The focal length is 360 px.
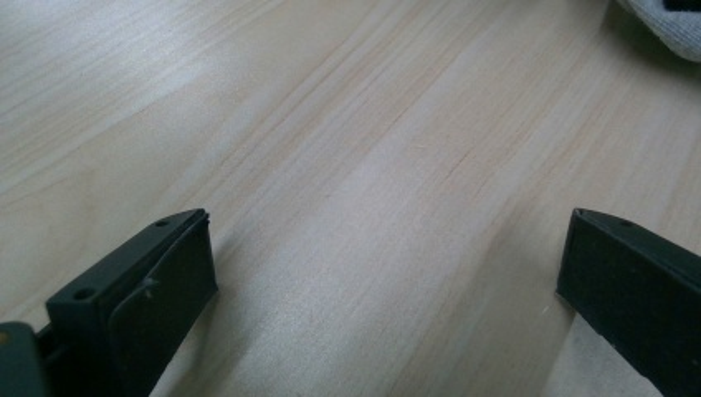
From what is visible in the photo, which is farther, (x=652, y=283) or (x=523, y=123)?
(x=523, y=123)

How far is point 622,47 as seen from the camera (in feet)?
0.457

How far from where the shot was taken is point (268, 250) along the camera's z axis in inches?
4.01

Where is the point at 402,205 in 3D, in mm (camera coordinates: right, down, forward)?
(16, 2, 108)

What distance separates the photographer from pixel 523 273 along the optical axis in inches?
3.94

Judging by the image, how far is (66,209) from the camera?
4.21 inches

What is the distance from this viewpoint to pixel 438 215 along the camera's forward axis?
107mm

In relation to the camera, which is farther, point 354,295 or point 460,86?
point 460,86

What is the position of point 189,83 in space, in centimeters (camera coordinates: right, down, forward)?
(-5.8, -4.1, 12.8)

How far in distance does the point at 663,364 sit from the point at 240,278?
93 millimetres

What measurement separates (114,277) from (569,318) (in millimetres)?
105

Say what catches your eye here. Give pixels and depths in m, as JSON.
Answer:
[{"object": "sock", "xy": [660, 25], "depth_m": 0.119}]

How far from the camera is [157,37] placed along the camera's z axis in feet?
0.451

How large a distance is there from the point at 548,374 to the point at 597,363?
14mm

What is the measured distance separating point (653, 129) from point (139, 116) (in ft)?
0.575

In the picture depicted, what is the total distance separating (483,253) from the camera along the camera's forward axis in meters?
0.102

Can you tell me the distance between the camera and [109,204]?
0.353 feet
